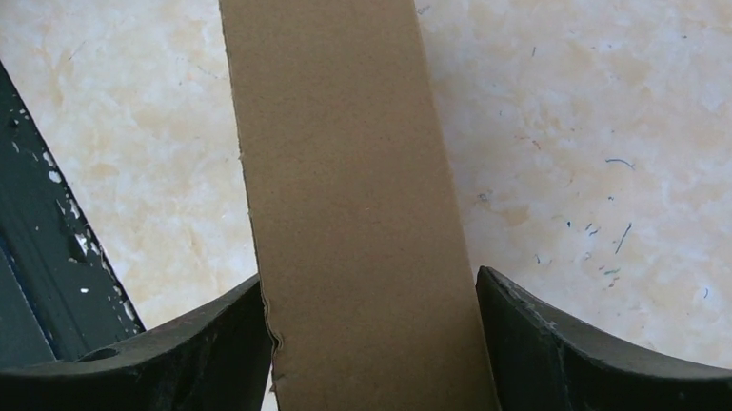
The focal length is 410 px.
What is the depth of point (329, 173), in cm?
12.4
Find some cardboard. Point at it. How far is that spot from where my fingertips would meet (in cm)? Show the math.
Where the fingertips would meet: pixel (381, 276), depth: about 14.9 cm
Cardboard: pixel (385, 382), depth: about 11.6 cm
Ahead = object depth - fingertip depth = 11.6 - 14.9 = -3.3 cm
Right of the fingertips: about 0.2 cm
Down from the fingertips: about 2.5 cm
Distance = sqrt(ahead^2 + right^2 + down^2) = sqrt((-3.3)^2 + 0.2^2 + 2.5^2) = 4.1 cm
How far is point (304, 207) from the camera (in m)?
0.12
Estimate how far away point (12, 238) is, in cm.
31.7
